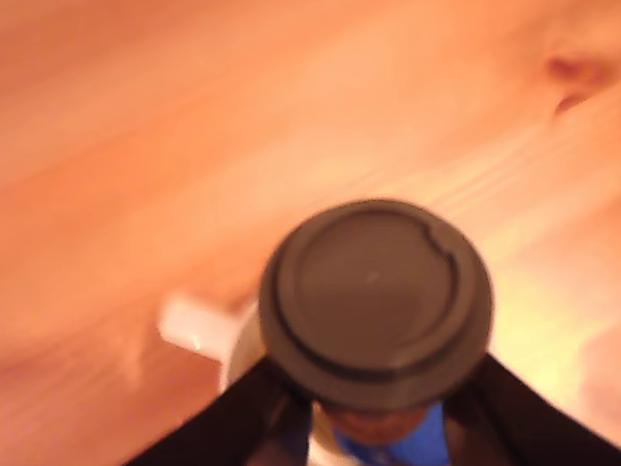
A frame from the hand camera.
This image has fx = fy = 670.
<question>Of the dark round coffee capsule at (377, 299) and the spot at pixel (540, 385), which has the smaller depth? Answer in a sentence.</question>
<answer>The dark round coffee capsule at (377, 299) is closer to the camera.</answer>
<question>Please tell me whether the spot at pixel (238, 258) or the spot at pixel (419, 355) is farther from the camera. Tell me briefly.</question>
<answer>Probably the spot at pixel (238, 258).</answer>
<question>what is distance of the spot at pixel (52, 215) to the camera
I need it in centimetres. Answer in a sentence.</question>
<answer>The camera is 29.4cm from the spot at pixel (52, 215).</answer>
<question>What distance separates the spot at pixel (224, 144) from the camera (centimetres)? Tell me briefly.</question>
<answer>Estimated at 30.1cm.</answer>
